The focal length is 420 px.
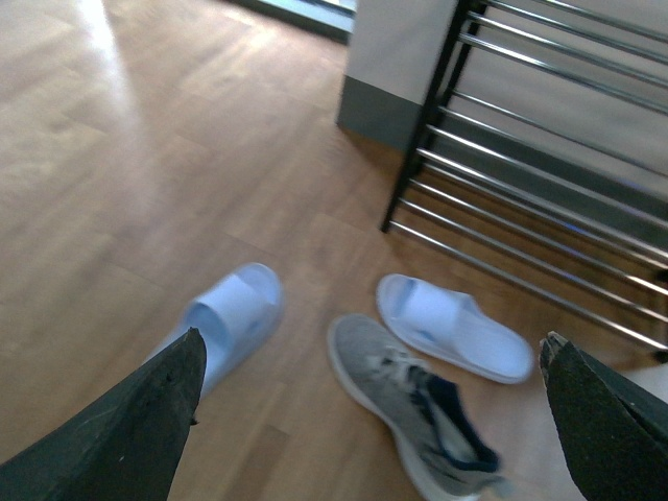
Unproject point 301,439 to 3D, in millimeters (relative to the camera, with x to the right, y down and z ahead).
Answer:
(-41, 231, 521)

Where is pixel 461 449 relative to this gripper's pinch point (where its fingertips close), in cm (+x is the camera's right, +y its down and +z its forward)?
(12.7, 18.3, 33.6)

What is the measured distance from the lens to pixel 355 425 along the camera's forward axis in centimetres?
53.3

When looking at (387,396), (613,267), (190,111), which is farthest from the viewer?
(190,111)

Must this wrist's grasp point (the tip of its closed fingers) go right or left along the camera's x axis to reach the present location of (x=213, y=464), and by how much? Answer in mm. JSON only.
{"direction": "left", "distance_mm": 154}

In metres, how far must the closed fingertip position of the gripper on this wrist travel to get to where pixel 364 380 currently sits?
0.457

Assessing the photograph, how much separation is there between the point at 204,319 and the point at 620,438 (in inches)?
21.22

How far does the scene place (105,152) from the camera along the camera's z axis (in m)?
0.774

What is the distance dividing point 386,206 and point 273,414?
413mm

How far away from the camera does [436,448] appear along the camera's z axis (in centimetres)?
45.4

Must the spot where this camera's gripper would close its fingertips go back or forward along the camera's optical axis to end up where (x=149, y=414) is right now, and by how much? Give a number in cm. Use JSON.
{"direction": "back", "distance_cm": 2.7}

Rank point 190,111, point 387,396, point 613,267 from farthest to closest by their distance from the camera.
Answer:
point 190,111 → point 613,267 → point 387,396

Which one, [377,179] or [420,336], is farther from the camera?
[377,179]

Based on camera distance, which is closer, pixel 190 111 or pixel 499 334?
pixel 499 334

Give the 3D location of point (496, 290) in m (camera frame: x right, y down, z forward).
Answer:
(0.261, 0.055, 0.666)

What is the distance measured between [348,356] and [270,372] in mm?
107

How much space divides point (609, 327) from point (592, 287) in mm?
66

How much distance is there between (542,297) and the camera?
67.5 centimetres

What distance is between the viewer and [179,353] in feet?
0.287

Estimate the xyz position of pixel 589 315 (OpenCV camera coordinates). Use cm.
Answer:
(40.1, 9.3, 64.7)

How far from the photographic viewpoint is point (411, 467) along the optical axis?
1.618 ft

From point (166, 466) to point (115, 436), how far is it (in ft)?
0.071

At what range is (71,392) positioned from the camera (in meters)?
0.526

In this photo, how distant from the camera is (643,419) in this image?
6.9 cm

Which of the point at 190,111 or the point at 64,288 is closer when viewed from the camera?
the point at 64,288

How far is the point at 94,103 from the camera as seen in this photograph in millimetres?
860

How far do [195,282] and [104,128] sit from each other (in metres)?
0.421
